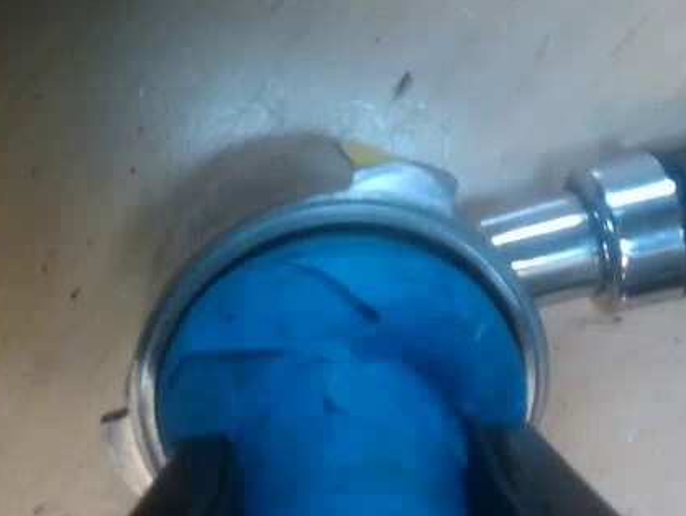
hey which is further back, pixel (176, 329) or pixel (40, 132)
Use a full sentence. Between pixel (176, 329) and pixel (40, 132), the one lying at greater depth is pixel (40, 132).
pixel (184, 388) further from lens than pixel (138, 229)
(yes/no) No
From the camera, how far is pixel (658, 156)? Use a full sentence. From the lens, pixel (658, 156) is about 172 millimeters away.
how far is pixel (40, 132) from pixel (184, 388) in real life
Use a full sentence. The straight-line distance between pixel (184, 388) and pixel (40, 132) is 63 millimeters.
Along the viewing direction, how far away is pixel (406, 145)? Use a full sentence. Pixel (406, 145) lies at roughly 175 millimeters from the camera.
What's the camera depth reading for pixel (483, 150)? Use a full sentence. The distance between the camera and pixel (483, 150) comes out to 178 millimeters.
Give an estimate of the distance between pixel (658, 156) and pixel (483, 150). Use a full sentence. The distance of pixel (658, 156) from pixel (483, 150) is about 29 millimeters.
